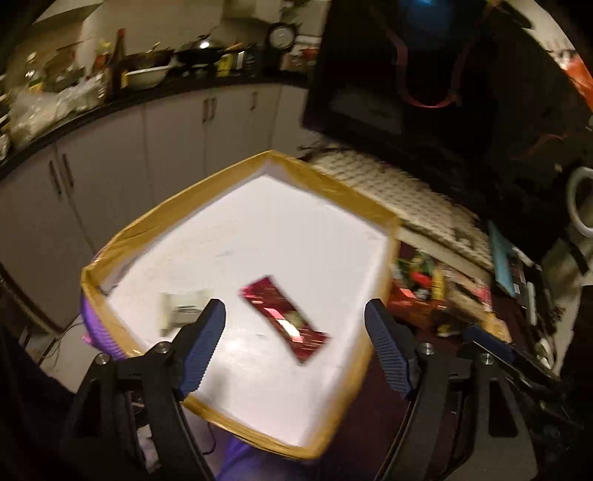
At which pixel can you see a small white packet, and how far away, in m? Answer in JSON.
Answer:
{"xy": [181, 307], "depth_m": 0.160}

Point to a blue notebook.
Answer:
(502, 255)

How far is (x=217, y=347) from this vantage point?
0.538 ft

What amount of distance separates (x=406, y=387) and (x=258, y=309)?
151 mm

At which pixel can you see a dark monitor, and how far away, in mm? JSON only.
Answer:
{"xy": [426, 74], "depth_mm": 263}

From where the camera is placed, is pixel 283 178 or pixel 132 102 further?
pixel 132 102

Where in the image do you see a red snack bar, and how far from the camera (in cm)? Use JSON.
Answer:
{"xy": [285, 318], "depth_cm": 19.2}

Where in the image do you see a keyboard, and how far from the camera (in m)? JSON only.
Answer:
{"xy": [393, 192], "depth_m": 0.369}

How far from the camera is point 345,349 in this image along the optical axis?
18.8cm

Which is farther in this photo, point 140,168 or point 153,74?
point 140,168

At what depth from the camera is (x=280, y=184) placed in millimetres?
350

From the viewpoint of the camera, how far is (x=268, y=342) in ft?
0.586

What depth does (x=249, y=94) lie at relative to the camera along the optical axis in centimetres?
114.9

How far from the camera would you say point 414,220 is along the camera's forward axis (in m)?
0.340

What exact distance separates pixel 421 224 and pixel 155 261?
0.382m

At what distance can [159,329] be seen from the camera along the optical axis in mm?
158

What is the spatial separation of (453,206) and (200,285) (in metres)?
0.475

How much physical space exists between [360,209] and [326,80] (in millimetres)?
266

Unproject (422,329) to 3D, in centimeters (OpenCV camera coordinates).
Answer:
(14.9, 9.9, 22.2)

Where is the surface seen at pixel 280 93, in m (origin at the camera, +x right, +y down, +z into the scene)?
(-0.101, -1.117, 1.418)

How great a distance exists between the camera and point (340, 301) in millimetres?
226

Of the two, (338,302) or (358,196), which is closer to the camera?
(338,302)
